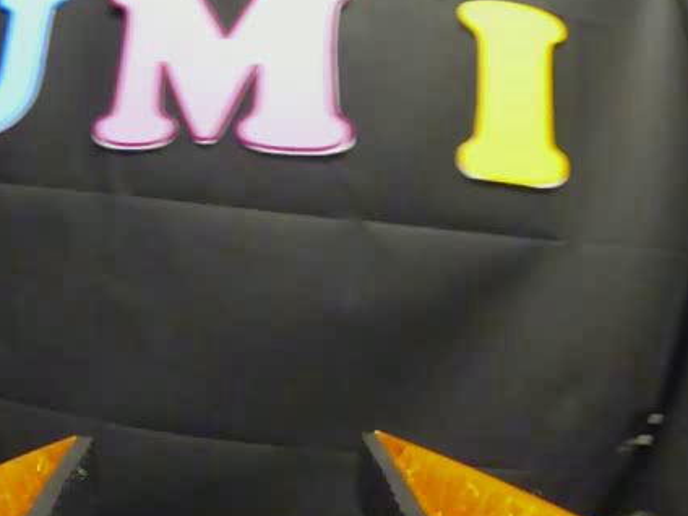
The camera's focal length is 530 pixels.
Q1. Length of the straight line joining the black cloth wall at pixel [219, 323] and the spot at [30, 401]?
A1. About 34.7 centimeters.

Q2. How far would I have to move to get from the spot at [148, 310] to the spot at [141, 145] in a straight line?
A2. About 27.7 centimeters.

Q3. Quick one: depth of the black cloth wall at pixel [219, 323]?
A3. About 71.7 centimeters.

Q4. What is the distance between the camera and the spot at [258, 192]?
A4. About 72.2 centimeters.

